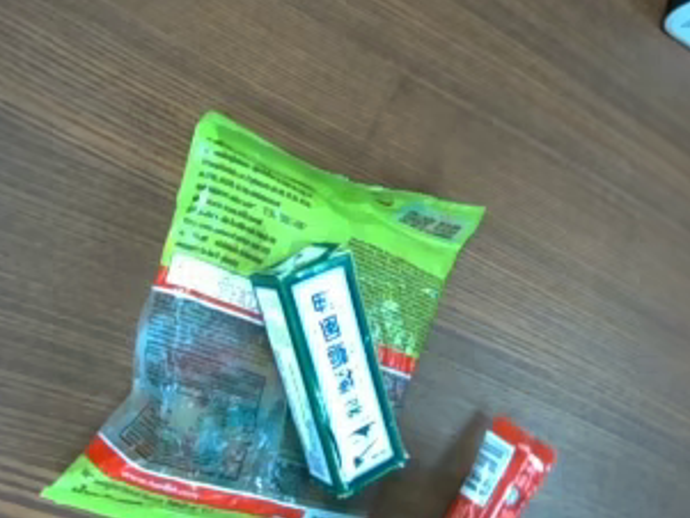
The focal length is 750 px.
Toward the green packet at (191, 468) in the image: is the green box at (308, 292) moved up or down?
Down

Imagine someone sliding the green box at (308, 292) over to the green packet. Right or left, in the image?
Left

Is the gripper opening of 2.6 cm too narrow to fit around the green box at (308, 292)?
Yes

